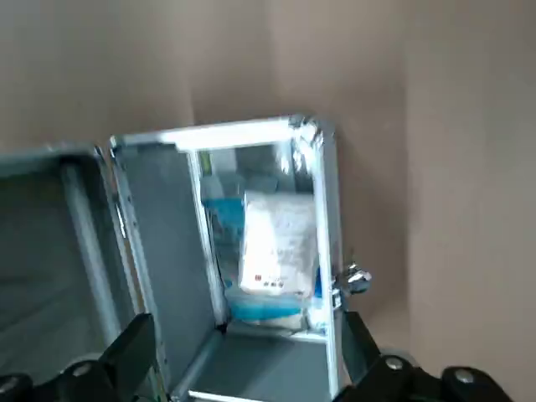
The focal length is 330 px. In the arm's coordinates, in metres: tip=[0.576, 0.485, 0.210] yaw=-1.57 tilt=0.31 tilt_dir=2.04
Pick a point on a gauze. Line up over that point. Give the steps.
Gauze: at (278, 243)
Going straight down, the gripper lands at: (304, 225)
Gap right in the image ≈ -0.023 m
Gap up in the image ≈ -0.017 m
Image right, in the arm's axes = (cos(yaw), sin(yaw)) = (cos(-1.57), sin(-1.57)) = (0.001, -1.000)
Image up, in the arm's axes = (-sin(yaw), cos(yaw)) = (1.000, 0.001)
Move = gap right × image right + gap up × image up = -0.023 × (0.001, -1.000) + (-0.017) × (1.000, 0.001) = (-0.017, 0.023) m
Goal = tip + move = (0.576, 0.485) + (-0.017, 0.023) = (0.559, 0.508) m
Length of the move = √((-0.017)² + 0.023²) = 0.029 m
Lined up before moving (within 0.02 m)? 0.029 ≥ 0.02, so no
